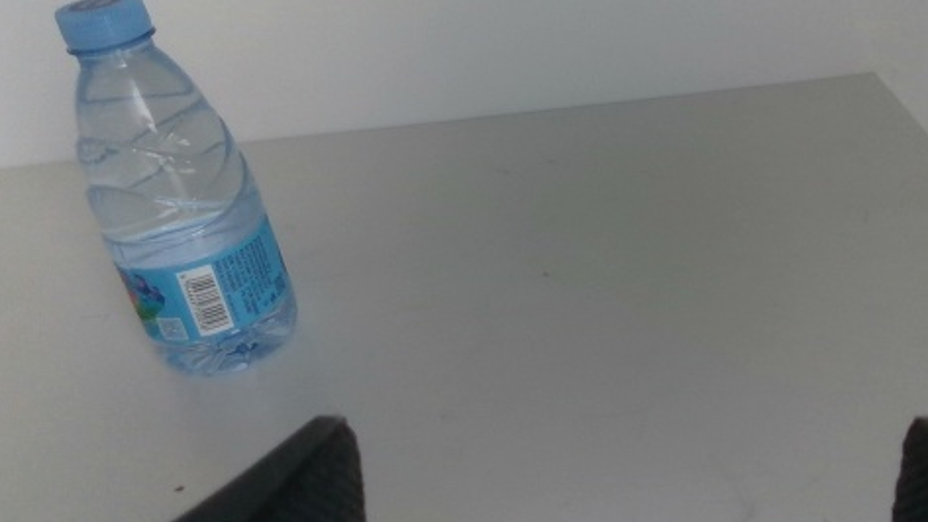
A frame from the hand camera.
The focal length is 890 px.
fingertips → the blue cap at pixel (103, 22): 30.6 cm.
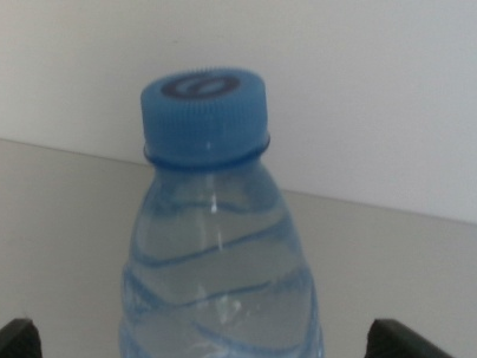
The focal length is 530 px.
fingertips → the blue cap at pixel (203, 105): 31.4 cm.
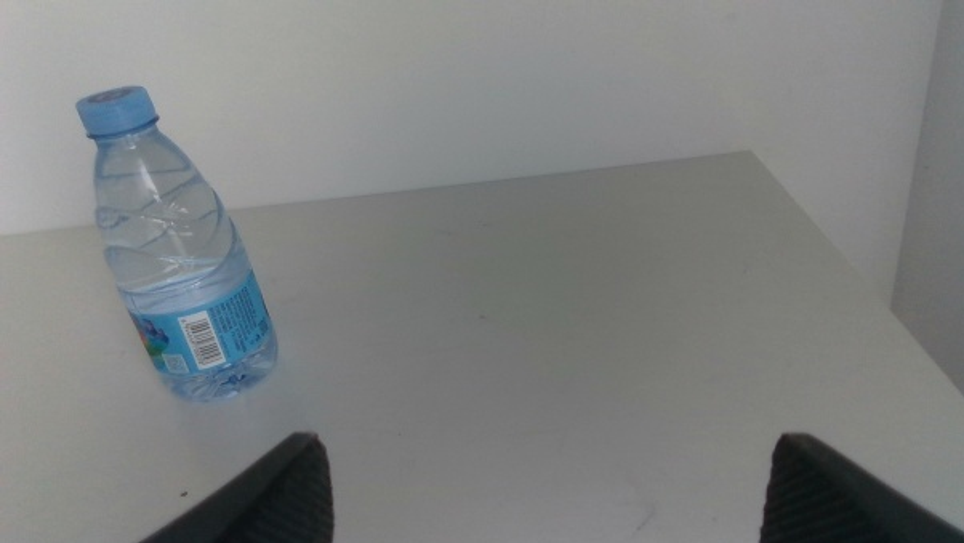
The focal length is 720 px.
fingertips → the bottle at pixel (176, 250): 29.7 cm.
